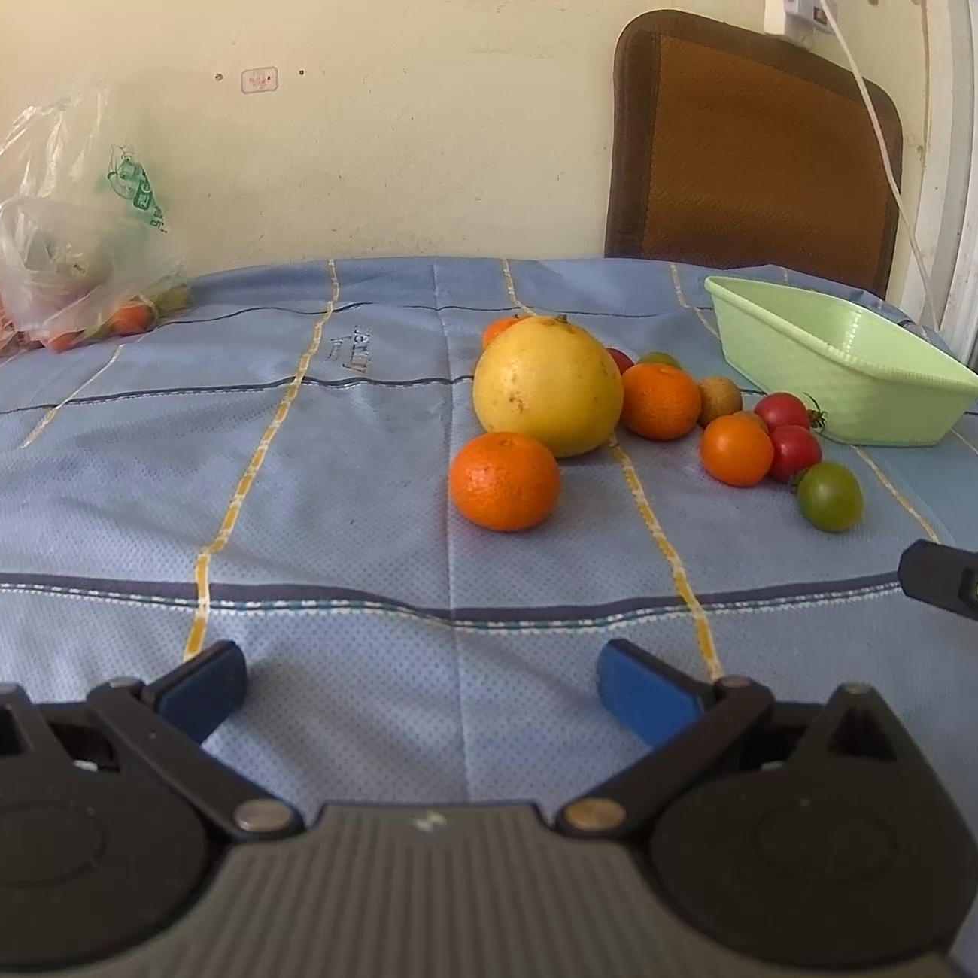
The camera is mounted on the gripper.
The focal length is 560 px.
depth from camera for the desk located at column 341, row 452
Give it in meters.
About 0.239 m from the camera.
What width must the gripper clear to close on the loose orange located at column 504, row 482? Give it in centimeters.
My estimate is 3.9 cm.
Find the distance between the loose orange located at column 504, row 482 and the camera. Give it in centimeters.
Estimated at 18.3 cm.
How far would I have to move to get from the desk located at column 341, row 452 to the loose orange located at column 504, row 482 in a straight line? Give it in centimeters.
They're about 8.5 cm apart.
